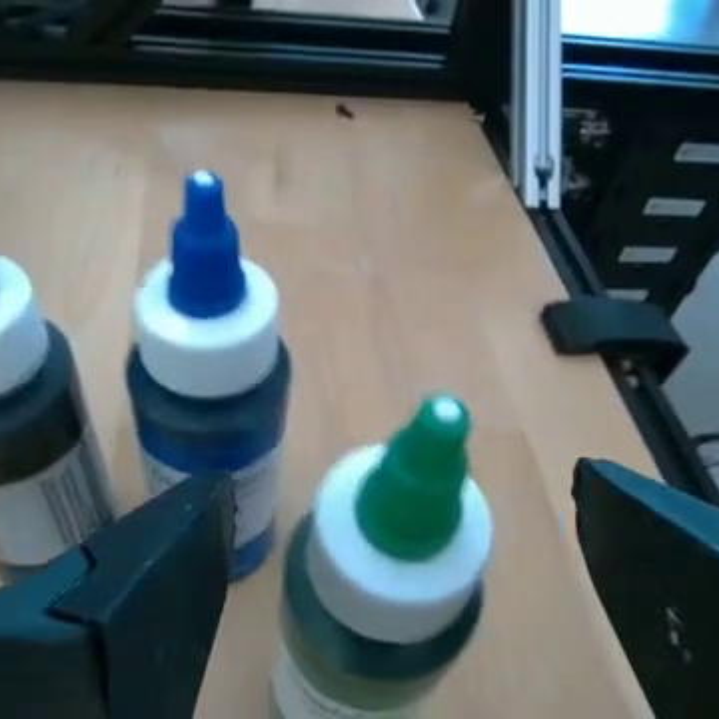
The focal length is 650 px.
- Suppose the blue-tipped bottle near 210,340 is to be moved into the green-tipped bottle near 396,540's column of the photo. Is the needed shift toward the left?
A. no
B. yes
- A
- If the wrist turned the camera toward the blue-tipped bottle near 210,340, would it be turning left or right?
A. right
B. left
- B
- To crop the green-tipped bottle near 396,540 out of the photo while keeping the blue-tipped bottle near 210,340, which edge should you trim from: top or bottom?
A. top
B. bottom
- B
